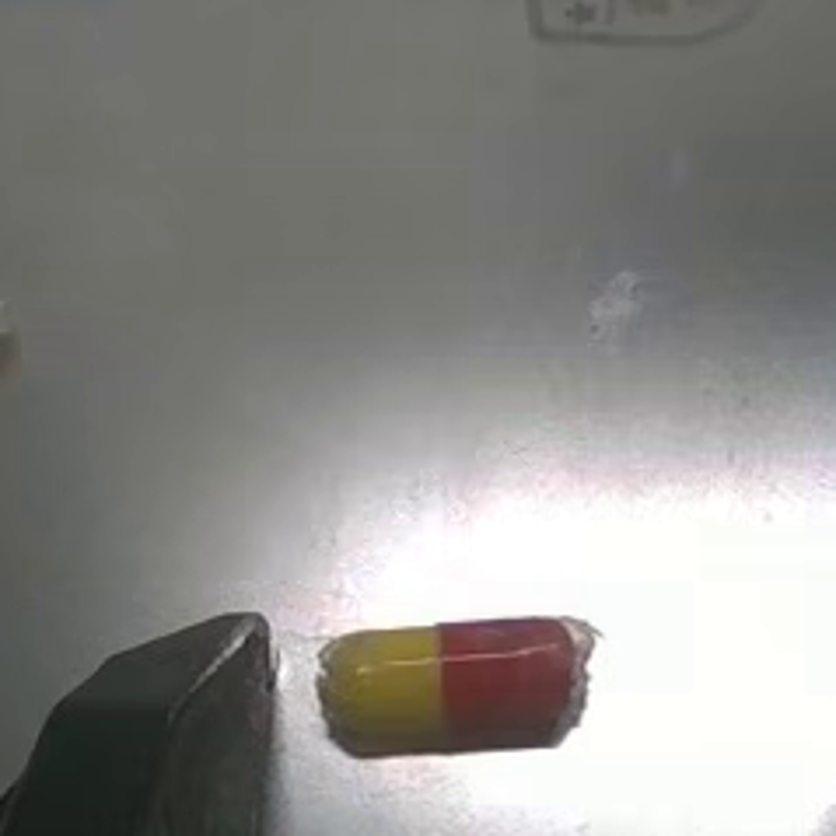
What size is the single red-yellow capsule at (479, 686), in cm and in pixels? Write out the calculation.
True size ≈ 2.0 cm
Edges: (320, 696), (586, 680)
Size in the image = √((586 − 320)² + (696 − 680)²) = 266 px
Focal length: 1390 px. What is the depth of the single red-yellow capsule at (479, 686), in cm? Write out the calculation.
Depth = focal length × true size ÷ size in the image = 1390 × 2.0 ÷ 266 = 10.5 cm
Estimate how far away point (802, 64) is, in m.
0.129
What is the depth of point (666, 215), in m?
0.122
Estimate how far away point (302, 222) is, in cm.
12.3
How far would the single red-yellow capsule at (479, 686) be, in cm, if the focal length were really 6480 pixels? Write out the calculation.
Depth = focal length × true size ÷ size in the image = 6480 × 2.0 ÷ 266 = 48.7 cm
